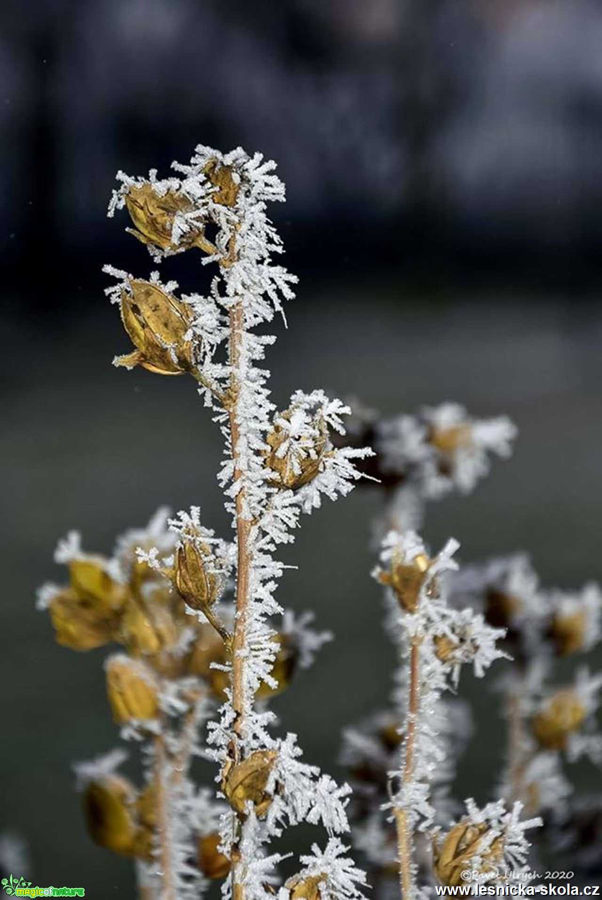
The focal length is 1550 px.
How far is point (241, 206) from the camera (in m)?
0.22
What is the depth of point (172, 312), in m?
0.22
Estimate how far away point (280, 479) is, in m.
0.22
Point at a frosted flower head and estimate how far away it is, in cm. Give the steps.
Pixel: (482, 842)
Edges: (434, 867), (538, 818)
Size in pixels = √((538 - 434)² + (867 - 818)²) = 115 px
Real size ≈ 1.8 cm
Distance from the camera = focal length · real size / size in pixels = 1550 · 1.8 / 115 = 24.3 cm
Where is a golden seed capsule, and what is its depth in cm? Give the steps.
Pixel: (156, 329)
Edges: (138, 281), (172, 375)
Size in pixels = √((172 - 138)² + (375 - 281)²) = 100 px
Real size ≈ 1.4 cm
Distance from the camera = focal length · real size / size in pixels = 1550 · 1.4 / 100 = 21.7 cm
